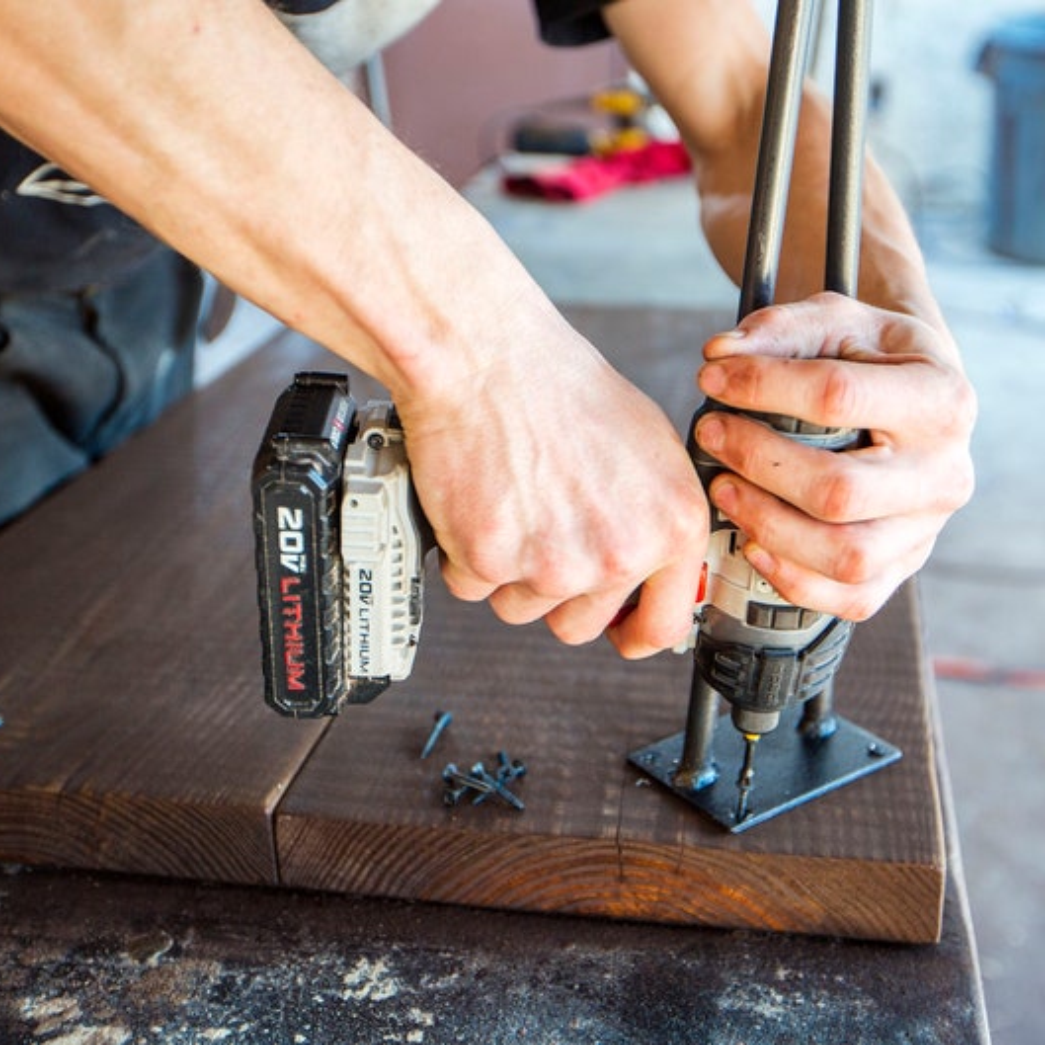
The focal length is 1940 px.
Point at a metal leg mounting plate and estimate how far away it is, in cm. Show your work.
Location: (773, 769)
Edge pixels: (635, 765), (899, 755)
Span in the image = √((899 - 635)² + (765 - 755)²) = 264 px
Real span ≈ 9.9 cm
Depth = focal length · real span / span in the image = 1940 · 9.9 / 264 = 72.8 cm
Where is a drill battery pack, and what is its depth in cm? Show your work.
Location: (334, 548)
Edge pixels: (330, 374), (334, 714)
Span in the image = √((334 - 330)² + (714 - 374)²) = 340 px
Real span ≈ 11.6 cm
Depth = focal length · real span / span in the image = 1940 · 11.6 / 340 = 66.2 cm
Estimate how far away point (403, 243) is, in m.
0.645
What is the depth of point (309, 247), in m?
0.640
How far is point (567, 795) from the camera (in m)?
0.717
